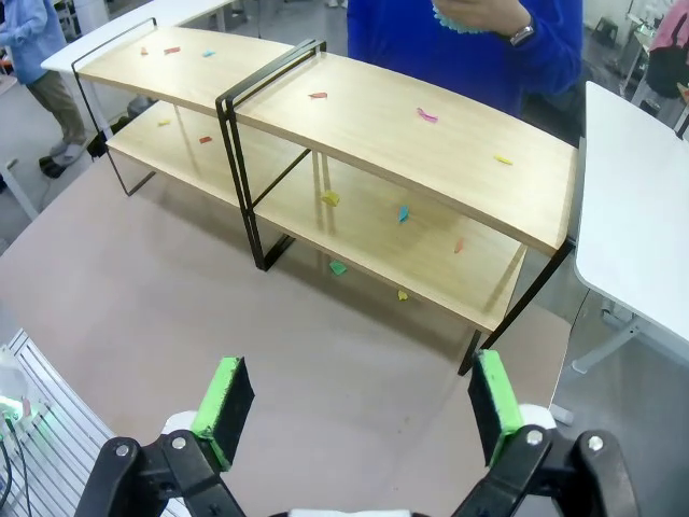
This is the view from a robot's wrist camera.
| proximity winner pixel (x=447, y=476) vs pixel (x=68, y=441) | pixel (x=447, y=476) |
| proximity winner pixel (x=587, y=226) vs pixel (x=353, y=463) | pixel (x=353, y=463) |
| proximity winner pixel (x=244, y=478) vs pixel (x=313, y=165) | pixel (x=244, y=478) |
